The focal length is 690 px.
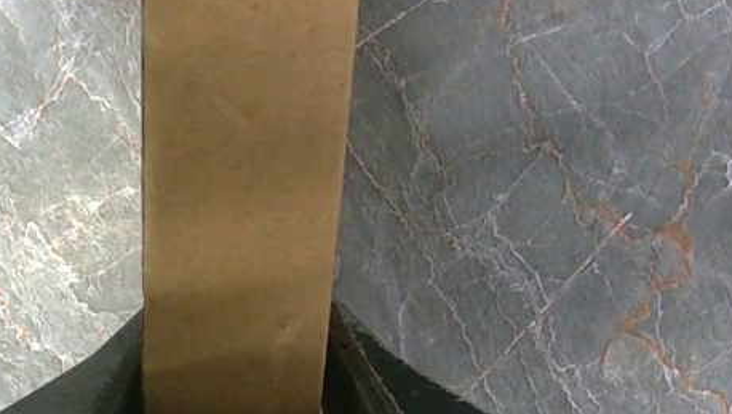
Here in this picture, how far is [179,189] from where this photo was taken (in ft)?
0.275

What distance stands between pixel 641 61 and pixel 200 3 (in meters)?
0.122

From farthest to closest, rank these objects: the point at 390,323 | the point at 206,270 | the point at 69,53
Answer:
the point at 390,323, the point at 69,53, the point at 206,270

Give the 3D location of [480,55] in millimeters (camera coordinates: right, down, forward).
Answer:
(25, -35, 167)

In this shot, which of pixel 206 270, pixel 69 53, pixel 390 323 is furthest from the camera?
pixel 390 323

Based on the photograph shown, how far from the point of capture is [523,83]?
0.555ft

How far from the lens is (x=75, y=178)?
6.70 inches

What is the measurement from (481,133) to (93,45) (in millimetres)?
96

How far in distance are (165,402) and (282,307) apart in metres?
0.022

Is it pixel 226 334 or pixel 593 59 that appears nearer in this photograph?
pixel 226 334

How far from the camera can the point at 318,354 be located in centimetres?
9.6

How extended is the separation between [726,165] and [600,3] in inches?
1.93

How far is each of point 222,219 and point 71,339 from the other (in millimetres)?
121

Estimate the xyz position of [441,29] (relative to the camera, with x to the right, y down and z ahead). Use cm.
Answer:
(1.7, -4.0, 16.5)

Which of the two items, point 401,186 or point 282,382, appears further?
point 401,186

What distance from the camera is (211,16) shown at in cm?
7.8

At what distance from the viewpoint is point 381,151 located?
172mm

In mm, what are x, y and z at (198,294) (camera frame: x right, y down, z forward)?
(-22, 12, 89)

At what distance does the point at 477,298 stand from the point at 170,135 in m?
0.119

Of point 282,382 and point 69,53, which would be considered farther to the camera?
point 69,53

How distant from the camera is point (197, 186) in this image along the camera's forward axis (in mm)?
84

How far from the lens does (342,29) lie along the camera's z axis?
8.1cm

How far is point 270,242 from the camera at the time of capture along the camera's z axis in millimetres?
89
